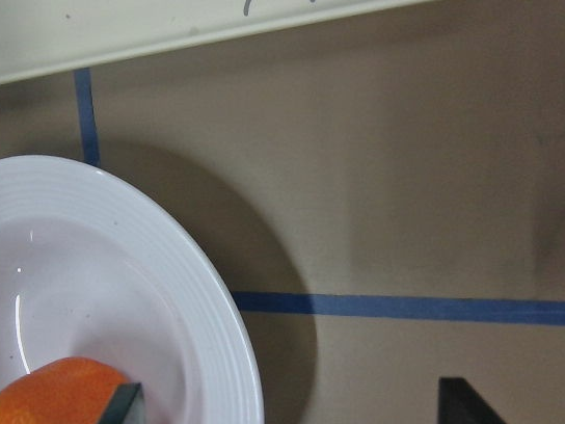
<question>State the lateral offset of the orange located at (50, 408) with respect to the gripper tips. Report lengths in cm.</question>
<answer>left: 10.2 cm</answer>
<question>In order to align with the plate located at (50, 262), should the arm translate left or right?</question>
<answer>left</answer>
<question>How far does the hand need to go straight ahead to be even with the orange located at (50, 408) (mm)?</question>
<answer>around 50 mm</answer>
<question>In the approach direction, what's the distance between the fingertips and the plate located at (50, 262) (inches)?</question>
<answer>around 4.0 in</answer>
